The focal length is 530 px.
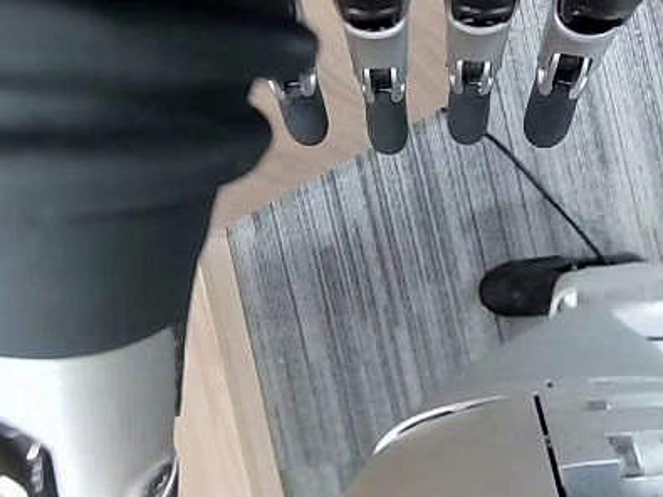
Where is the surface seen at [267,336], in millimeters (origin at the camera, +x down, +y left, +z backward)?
(123, 87, -741)

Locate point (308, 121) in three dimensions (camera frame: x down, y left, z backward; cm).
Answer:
(-4.0, 0.7, -16.9)

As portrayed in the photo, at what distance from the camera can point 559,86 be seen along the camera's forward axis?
0.15 metres

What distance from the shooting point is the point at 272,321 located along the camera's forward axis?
0.74 metres

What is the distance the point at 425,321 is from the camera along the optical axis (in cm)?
65.7

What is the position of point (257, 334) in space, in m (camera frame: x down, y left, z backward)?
(0.121, 0.102, -0.747)

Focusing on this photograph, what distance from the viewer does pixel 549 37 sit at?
0.442ft

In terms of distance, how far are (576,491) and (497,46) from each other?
11.3 cm

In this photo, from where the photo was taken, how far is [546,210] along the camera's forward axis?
60.0cm

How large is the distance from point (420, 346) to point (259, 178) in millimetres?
290

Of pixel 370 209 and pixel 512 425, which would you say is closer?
pixel 512 425

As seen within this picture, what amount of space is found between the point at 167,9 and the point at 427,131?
628mm

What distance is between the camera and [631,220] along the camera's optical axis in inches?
22.30

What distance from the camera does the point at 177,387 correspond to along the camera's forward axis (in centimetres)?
8.6

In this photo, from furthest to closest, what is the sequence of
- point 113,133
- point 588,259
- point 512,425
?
point 588,259 → point 512,425 → point 113,133

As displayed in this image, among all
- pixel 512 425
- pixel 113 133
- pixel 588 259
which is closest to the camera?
pixel 113 133

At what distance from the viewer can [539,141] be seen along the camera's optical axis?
181mm

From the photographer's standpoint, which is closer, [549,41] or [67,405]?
[67,405]

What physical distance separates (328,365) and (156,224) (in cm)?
66.5

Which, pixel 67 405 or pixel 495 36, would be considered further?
pixel 495 36

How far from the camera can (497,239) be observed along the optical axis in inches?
24.47

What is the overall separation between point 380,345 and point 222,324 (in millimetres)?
207
